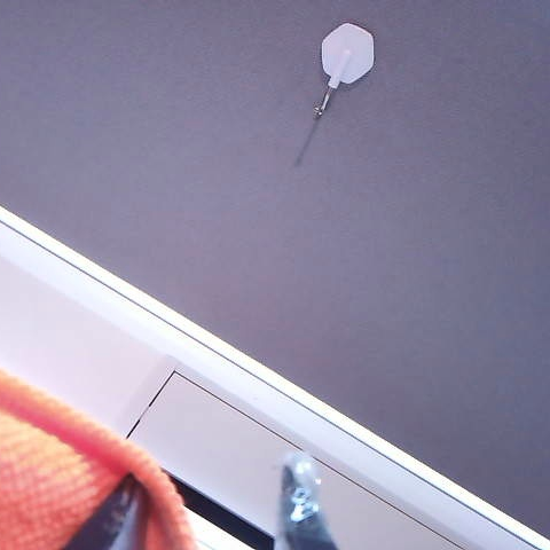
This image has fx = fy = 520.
Q1. quick check: the white pin left or right of the tool tip
A1. right

Q2. Find the distance between the white pin and the camera.
A2. around 30 centimeters

Q3. How far is the white pin from the tool's pointing line, up or down, in the wrist camera image?
A3. up: 4 centimeters

